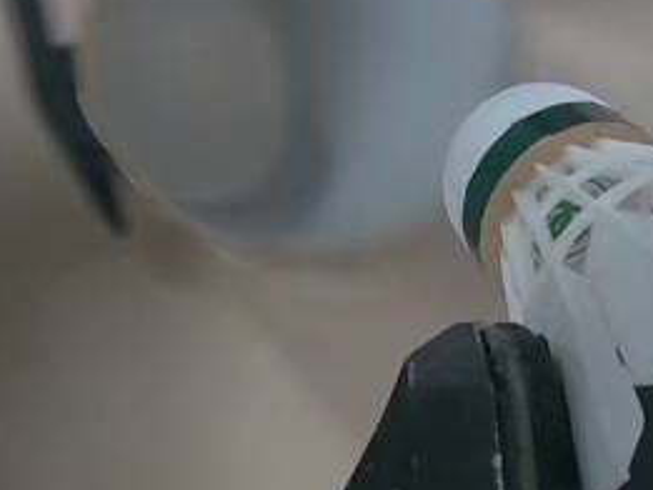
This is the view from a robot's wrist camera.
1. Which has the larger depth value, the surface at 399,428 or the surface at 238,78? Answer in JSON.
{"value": "surface at 238,78"}
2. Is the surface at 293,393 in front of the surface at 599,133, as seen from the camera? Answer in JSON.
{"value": false}
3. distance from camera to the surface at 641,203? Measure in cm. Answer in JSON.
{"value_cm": 9.2}
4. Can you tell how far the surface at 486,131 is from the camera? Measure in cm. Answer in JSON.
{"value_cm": 12.2}
